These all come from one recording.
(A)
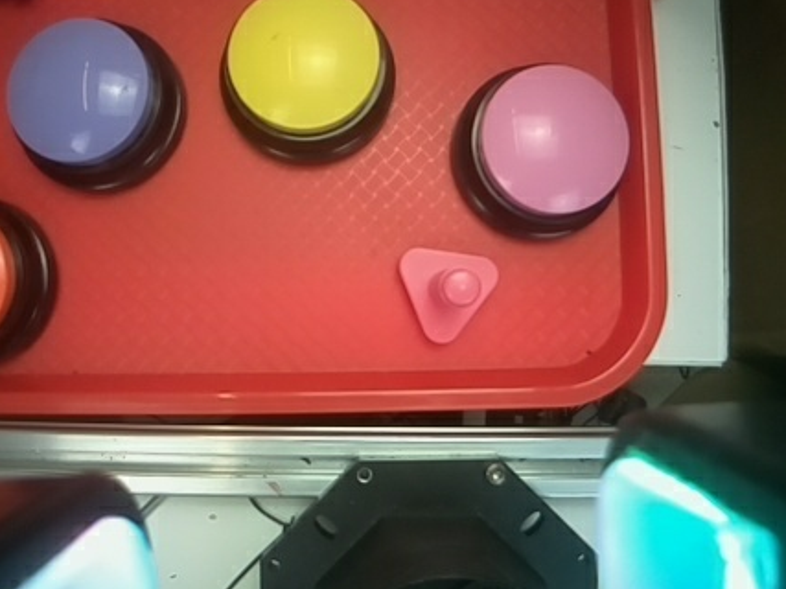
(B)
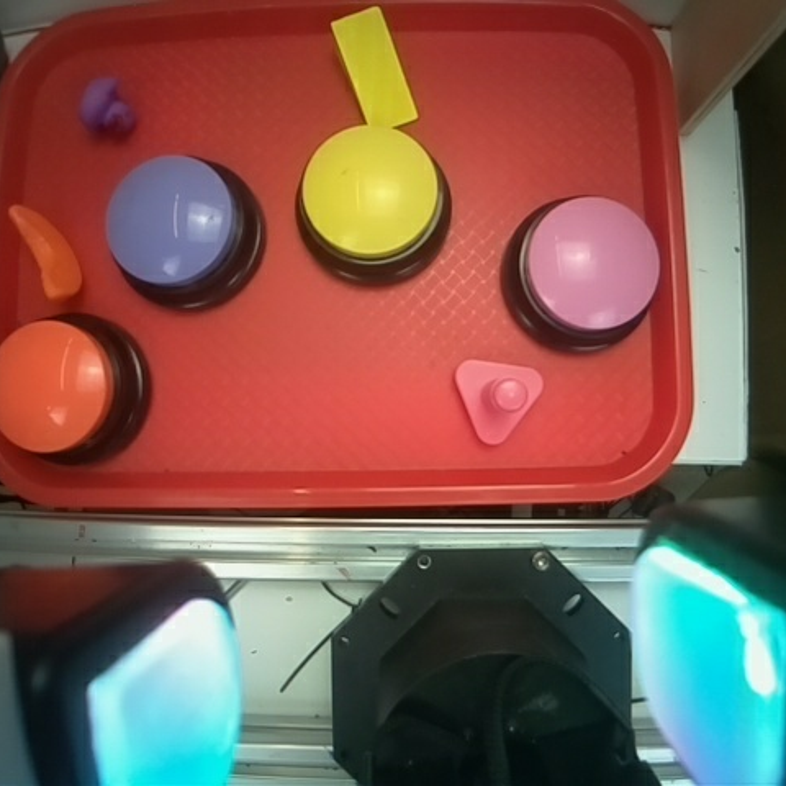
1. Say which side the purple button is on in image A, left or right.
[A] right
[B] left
B
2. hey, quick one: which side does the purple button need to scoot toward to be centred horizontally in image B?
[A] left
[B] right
B
